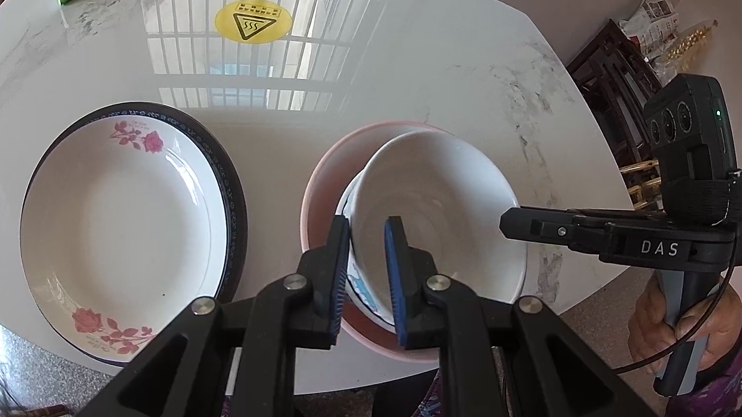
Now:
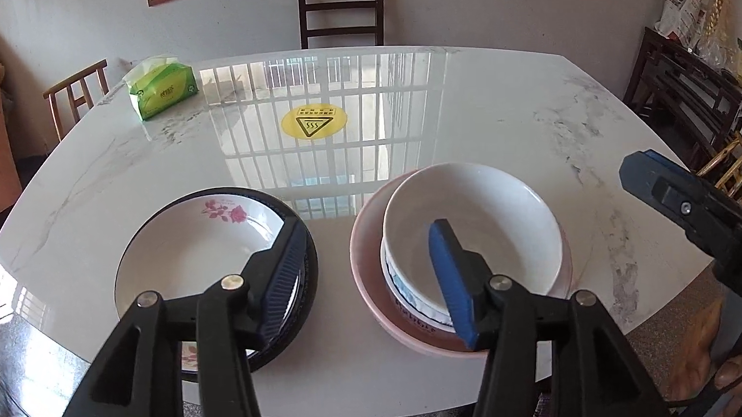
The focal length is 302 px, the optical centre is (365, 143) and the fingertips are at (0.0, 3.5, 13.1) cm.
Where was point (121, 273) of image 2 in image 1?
[27, 205]
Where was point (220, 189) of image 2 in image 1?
[133, 104]
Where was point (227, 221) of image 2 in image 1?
[140, 150]
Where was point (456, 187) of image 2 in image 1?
[430, 159]
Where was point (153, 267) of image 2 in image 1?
[61, 200]
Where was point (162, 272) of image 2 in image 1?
[71, 207]
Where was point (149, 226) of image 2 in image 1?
[56, 152]
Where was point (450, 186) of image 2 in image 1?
[424, 157]
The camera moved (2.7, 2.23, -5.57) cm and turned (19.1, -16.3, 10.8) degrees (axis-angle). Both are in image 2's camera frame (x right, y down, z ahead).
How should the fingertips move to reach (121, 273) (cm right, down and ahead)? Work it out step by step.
Same point in image 1: (27, 205)
Lens distortion: too large to triangulate
Depth by eye ~ 18.4 cm
Right of the camera ~ -21.8 cm
Down from the camera ~ 11.5 cm
Offset = (right, down, depth) - fingertips = (-21.8, 11.5, 18.4) - (0.0, 3.5, 13.1) = (-21.8, 8.0, 5.3) cm
Would closing now pinch that exact spot? no
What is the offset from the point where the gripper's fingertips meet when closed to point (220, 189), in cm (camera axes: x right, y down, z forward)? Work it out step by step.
Same point in image 1: (133, 104)
Lens distortion: too large to triangulate
Depth by eye ~ 29.0 cm
Right of the camera ~ -15.3 cm
Down from the camera ~ 4.8 cm
Offset = (right, down, depth) - fingertips = (-15.3, 4.8, 29.0) - (0.0, 3.5, 13.1) = (-15.3, 1.3, 15.9) cm
Would closing now pinch that exact spot? no
